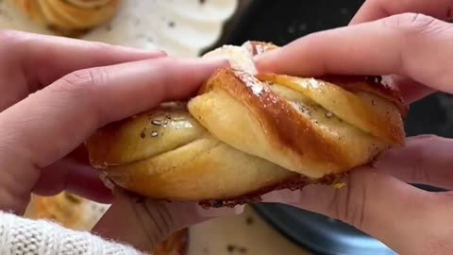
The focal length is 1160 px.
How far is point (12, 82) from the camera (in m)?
0.39
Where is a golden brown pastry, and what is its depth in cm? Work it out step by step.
Pixel: (250, 133)
Edges: (92, 161), (406, 110)
Size in pixels = √((406 - 92)² + (161 - 110)²) = 318 px
Actual size ≈ 9.5 cm
Depth = focal length × actual size / size in pixels = 1160 × 9.5 / 318 = 34.7 cm
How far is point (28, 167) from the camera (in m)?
0.34
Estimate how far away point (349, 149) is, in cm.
34.3
